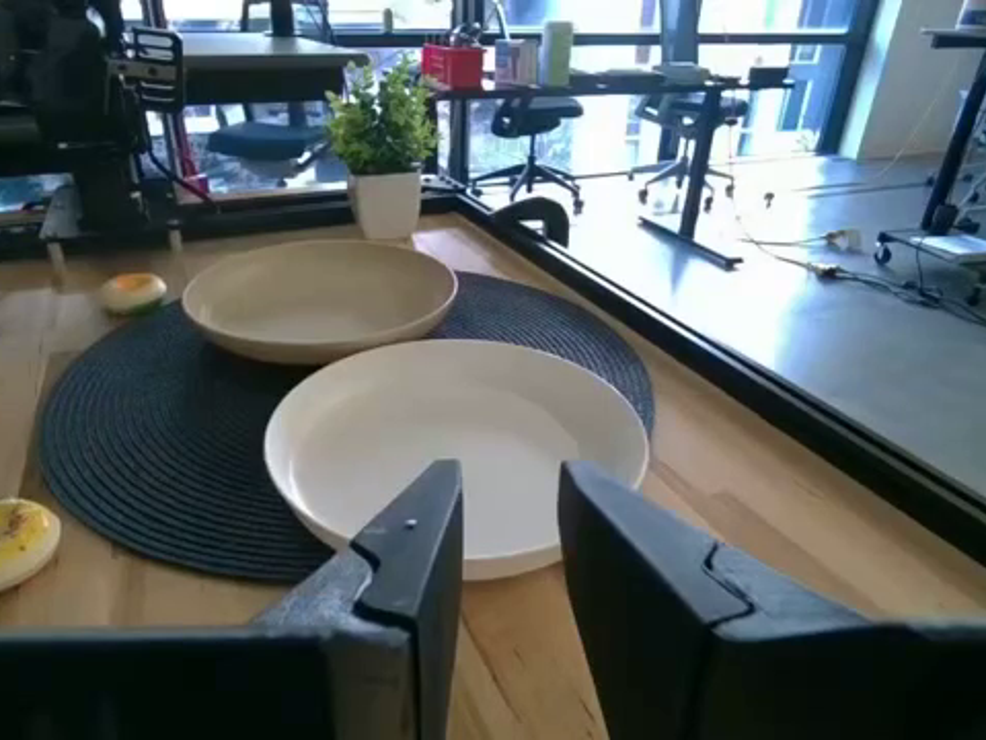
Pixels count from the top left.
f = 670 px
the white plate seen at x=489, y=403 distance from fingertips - 29.8 cm
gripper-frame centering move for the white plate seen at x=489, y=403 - right: 0.8 cm, down: 10.6 cm
